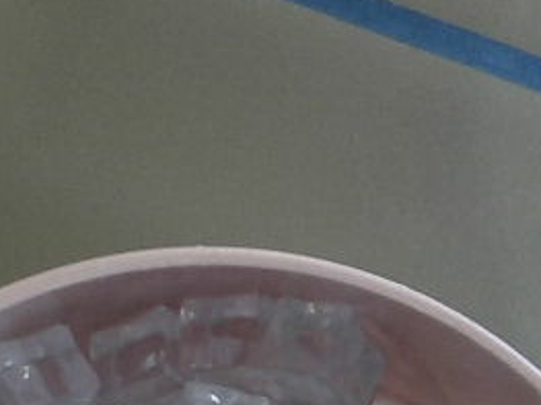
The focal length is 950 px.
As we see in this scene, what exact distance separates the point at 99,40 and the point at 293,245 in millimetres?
83

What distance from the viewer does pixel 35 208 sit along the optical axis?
0.894ft

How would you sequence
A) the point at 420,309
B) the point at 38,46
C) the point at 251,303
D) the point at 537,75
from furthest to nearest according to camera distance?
the point at 537,75 → the point at 38,46 → the point at 251,303 → the point at 420,309

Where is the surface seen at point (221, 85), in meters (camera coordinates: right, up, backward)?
(-0.015, 0.035, -0.281)

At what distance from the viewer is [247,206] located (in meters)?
0.284

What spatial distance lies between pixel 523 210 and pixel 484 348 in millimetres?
115

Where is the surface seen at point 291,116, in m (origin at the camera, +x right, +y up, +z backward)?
(0.006, 0.026, -0.285)

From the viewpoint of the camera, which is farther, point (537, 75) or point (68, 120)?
point (537, 75)

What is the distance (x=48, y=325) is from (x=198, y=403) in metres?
0.041

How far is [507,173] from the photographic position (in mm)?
297

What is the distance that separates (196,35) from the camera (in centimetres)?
28.0

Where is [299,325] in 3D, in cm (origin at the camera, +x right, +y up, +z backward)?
(0.7, -2.9, -22.1)

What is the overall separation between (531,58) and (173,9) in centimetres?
10.9

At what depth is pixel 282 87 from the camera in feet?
0.934

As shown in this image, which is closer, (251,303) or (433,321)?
(433,321)

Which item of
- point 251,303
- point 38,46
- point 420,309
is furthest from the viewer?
point 38,46

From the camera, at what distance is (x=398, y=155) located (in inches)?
11.45

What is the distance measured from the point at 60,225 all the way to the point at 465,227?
4.80 inches

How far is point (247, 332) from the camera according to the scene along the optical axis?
0.227 metres

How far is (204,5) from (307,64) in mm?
35

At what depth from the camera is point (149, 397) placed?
23.2cm

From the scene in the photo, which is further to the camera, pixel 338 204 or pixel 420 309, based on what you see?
pixel 338 204

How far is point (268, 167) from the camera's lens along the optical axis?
0.284m
